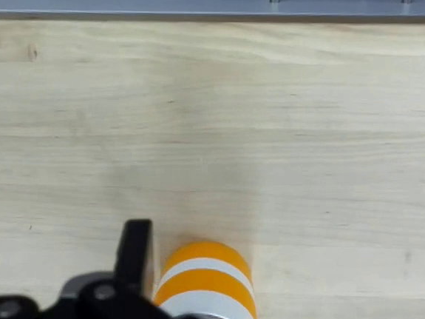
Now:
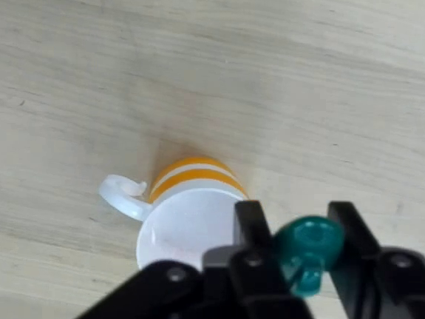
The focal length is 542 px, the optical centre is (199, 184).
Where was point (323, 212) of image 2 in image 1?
[328, 271]
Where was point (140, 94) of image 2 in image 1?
[128, 202]
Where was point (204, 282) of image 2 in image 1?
on the gripper
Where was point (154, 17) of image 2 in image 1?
[123, 135]
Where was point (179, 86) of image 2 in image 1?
[162, 188]
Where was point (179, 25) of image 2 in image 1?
[148, 137]
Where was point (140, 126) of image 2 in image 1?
hidden
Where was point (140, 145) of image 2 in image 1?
hidden
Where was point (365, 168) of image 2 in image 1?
[362, 227]
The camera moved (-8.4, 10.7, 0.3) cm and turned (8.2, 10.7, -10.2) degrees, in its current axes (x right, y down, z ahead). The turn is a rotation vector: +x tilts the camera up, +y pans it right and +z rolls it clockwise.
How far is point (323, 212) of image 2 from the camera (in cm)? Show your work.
Same point in image 1: (328, 271)
Lens distortion: small
Without the rotation = (328, 271) rotated by (-8.2, -10.7, 10.2) degrees = (203, 363)
Disparity in y = 363 - 212 = 151 px
Pixels from centre = 363 - 184 = 179 px
Depth = (focal length * move down - pixels from centre * move ahead) / disparity = (542 * 10.7 - 179 * 0.3) / 151 = (5799.4 - 53.7) / 151 = 5745.7 / 151 = 38.1 cm
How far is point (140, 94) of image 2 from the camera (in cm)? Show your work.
Same point in image 1: (128, 202)
Lens distortion: small
Without the rotation = (128, 202) rotated by (-8.2, -10.7, 10.2) degrees = (10, 260)
Disparity in y = 260 - 94 = 166 px
Pixels from centre = 260 - 184 = 76 px
Depth = (focal length * move down - pixels from centre * move ahead) / disparity = (542 * 10.7 - 76 * 0.3) / 166 = (5799.4 - 22.8) / 166 = 5776.6 / 166 = 34.8 cm
